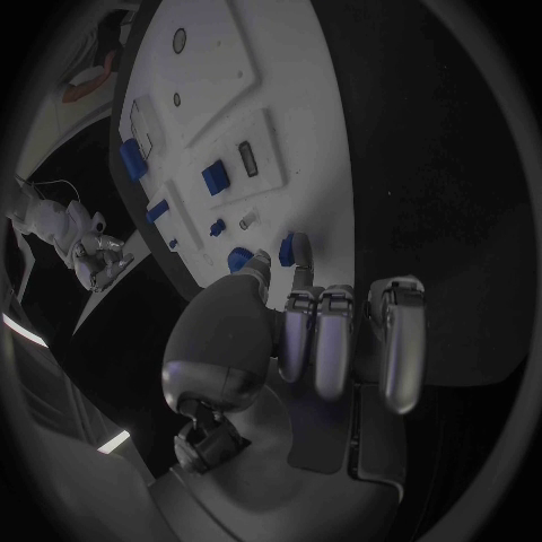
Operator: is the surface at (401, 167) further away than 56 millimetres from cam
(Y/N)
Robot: Y
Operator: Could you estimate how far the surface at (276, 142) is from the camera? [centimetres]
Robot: 10.0 centimetres
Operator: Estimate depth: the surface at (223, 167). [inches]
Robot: 5.1 inches
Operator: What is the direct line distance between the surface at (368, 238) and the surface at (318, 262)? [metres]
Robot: 0.053 metres
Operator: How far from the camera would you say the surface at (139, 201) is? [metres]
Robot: 0.323 metres
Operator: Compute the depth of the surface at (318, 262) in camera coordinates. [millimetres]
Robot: 152 millimetres
